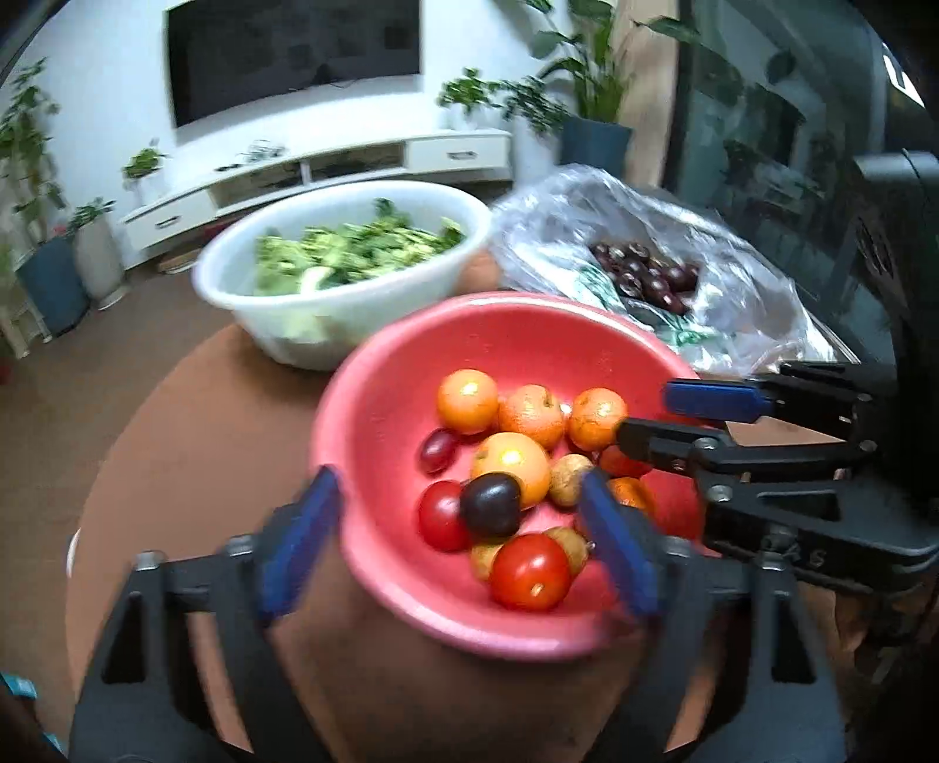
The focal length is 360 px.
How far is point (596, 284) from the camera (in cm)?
22.9
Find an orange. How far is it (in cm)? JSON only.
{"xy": [513, 454], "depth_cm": 16.5}
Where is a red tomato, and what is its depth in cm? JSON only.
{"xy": [529, 576], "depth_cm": 11.8}
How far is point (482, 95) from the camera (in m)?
1.791
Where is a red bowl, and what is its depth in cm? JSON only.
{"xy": [376, 411], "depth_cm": 17.4}
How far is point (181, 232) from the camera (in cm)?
137.6
